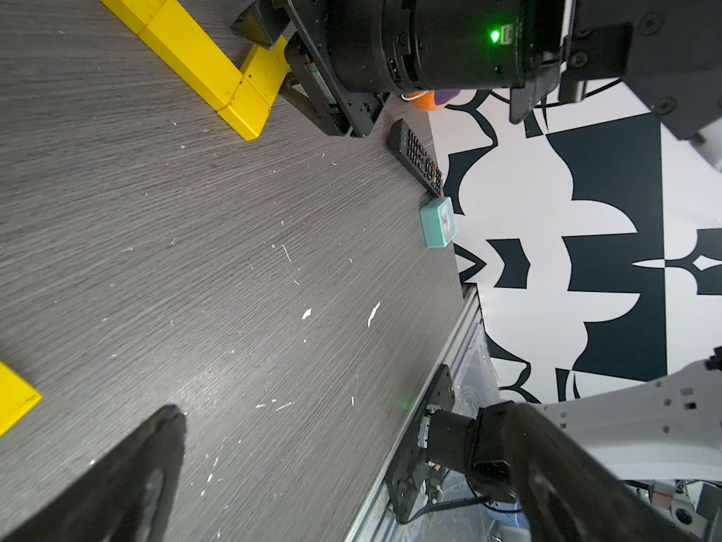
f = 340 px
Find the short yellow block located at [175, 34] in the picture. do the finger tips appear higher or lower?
lower
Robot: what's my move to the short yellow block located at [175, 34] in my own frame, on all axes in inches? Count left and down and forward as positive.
[+4.0, -3.9, +7.0]
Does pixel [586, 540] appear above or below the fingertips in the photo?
below
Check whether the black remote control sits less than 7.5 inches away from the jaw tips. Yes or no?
no
